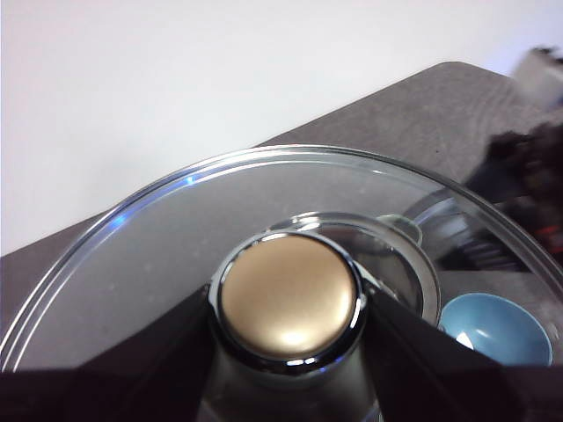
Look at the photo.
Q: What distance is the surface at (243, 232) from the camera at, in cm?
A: 19.7 cm or so.
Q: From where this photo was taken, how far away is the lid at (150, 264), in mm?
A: Somewhere near 185 mm.
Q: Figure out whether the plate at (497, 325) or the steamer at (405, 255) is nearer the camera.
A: Closer: the steamer
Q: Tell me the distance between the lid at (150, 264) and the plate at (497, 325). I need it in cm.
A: Roughly 41.9 cm in a straight line.
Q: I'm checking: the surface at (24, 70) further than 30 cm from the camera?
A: yes
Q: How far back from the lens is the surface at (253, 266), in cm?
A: Somewhere near 10.6 cm.
